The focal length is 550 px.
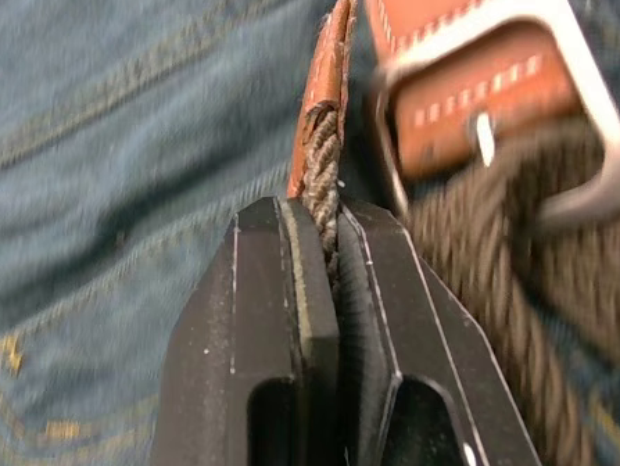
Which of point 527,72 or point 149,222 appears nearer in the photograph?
point 527,72

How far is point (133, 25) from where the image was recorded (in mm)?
165

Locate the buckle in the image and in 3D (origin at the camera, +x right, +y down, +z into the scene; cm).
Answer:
(519, 110), at (3.6, -2.1, 9.7)

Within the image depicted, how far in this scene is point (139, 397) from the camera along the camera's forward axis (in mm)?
123

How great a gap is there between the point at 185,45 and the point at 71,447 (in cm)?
11.0

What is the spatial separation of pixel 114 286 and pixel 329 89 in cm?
7.9

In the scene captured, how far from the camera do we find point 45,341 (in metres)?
0.138

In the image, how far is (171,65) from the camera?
0.152 metres

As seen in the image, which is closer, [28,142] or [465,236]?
[465,236]

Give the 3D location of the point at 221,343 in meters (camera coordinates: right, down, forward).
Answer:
(-0.010, 0.012, 0.060)

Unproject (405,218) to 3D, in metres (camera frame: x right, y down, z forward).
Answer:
(0.017, -0.003, 0.103)

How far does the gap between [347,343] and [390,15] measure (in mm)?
78

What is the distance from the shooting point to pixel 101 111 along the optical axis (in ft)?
0.525

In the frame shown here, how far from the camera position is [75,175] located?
154 millimetres

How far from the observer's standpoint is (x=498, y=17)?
0.334ft

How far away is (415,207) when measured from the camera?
4.04 inches

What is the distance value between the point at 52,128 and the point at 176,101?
51 mm

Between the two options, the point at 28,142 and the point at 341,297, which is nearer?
the point at 341,297
